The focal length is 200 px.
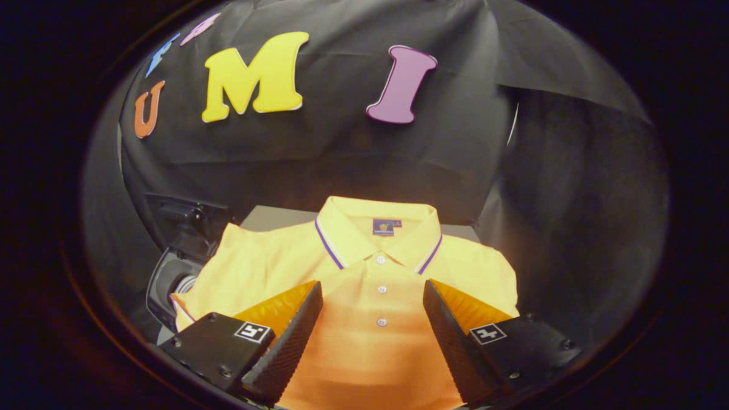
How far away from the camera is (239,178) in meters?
0.58

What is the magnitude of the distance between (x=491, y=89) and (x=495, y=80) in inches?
1.59

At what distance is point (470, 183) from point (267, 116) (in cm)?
65.5

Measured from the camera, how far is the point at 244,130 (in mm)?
487

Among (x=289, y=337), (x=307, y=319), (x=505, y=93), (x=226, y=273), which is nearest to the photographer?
(x=289, y=337)

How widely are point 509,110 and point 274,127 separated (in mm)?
689

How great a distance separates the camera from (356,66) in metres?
0.40

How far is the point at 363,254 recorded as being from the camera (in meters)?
0.20

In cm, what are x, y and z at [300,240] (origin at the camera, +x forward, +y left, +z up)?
(22.3, 7.6, -4.8)

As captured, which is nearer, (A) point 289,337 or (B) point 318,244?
(A) point 289,337

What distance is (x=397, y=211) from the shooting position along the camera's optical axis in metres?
0.25

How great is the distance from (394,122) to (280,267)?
49.6cm

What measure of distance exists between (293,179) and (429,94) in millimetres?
497

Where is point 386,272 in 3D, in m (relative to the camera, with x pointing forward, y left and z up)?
(0.181, -0.021, -0.075)

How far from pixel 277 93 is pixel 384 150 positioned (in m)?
0.37

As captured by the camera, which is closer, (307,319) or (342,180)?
(307,319)

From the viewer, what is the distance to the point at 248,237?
0.712ft

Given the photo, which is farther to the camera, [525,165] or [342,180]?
[342,180]

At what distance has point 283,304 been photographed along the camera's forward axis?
10.3 centimetres

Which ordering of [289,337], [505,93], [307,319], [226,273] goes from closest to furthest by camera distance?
[289,337] < [307,319] < [226,273] < [505,93]

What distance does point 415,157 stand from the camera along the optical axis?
553mm

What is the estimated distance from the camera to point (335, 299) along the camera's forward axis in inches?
5.97

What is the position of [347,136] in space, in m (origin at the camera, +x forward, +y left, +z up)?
(0.527, 0.049, 0.220)
